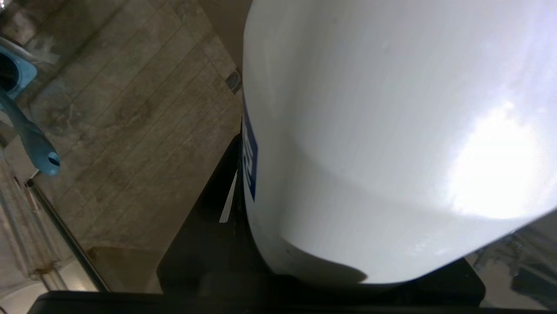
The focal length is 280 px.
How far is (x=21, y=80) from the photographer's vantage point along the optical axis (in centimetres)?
54.6

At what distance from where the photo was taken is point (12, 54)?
1.772ft

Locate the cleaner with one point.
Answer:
(370, 130)
